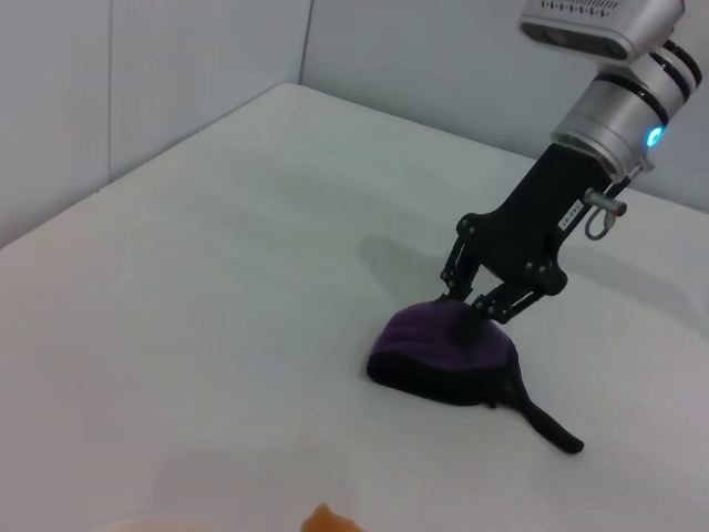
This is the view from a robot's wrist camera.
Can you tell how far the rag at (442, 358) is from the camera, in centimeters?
Approximately 43.3cm.
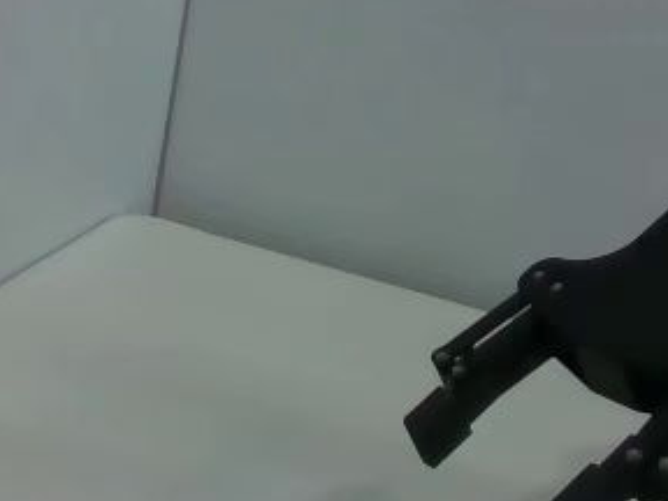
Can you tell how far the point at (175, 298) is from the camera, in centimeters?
Approximately 76.5cm.
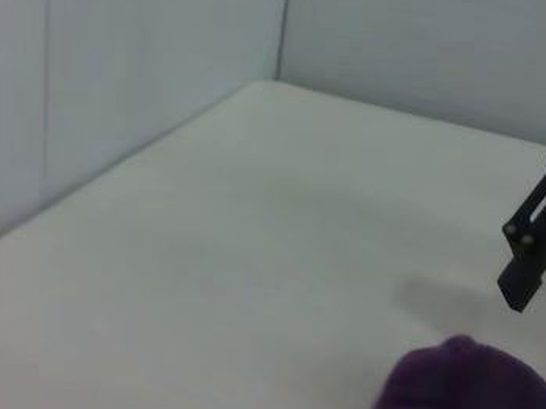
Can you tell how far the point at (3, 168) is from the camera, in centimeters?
Approximately 56.3cm.
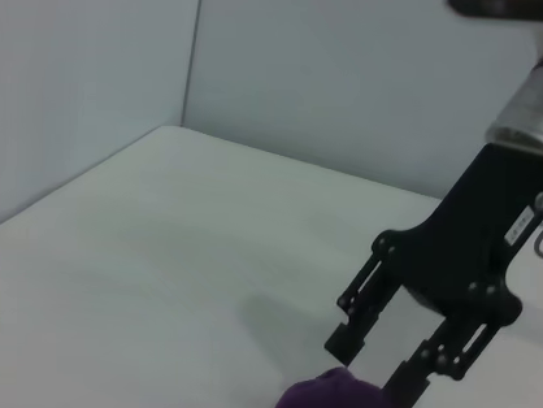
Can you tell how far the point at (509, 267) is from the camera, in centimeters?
Approximately 71.2cm.
